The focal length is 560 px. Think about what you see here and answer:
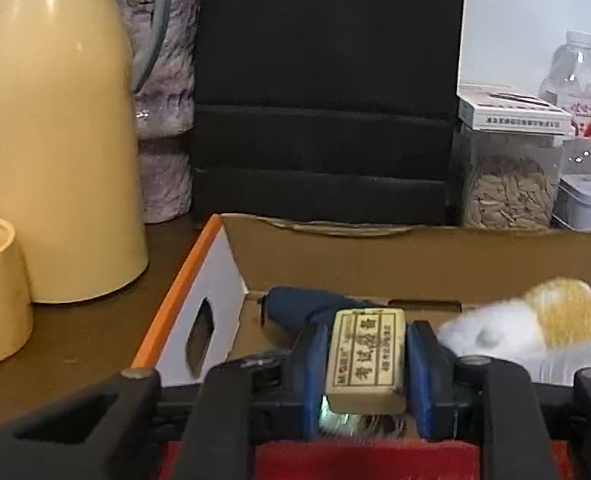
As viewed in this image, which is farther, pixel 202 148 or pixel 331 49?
pixel 202 148

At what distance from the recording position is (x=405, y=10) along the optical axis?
484 millimetres

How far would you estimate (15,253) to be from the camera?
364 millimetres

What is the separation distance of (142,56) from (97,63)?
3.5cm

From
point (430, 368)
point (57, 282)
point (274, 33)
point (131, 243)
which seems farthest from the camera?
point (274, 33)

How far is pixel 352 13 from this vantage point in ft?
1.616

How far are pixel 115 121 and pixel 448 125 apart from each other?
1.007ft

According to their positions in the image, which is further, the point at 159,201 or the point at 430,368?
the point at 159,201

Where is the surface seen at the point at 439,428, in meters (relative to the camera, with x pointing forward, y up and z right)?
(0.099, -0.036, 0.026)

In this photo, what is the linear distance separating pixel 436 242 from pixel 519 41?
33.1 cm

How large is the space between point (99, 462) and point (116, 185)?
15.22 inches

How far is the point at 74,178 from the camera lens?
399 millimetres

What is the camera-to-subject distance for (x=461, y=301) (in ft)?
1.429

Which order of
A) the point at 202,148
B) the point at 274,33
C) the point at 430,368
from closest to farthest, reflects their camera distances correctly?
1. the point at 430,368
2. the point at 274,33
3. the point at 202,148

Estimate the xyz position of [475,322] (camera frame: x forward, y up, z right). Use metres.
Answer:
(0.330, -0.052, 0.109)

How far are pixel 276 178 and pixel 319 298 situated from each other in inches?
8.69

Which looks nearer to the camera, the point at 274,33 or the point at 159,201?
the point at 274,33

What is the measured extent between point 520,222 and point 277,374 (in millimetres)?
503

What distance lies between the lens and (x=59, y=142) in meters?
0.384

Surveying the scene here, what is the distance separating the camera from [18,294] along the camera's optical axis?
1.210 feet

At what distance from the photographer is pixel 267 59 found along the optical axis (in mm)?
516

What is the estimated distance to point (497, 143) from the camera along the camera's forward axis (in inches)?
20.40

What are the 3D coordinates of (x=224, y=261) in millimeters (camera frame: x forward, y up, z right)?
(406, -16, -52)
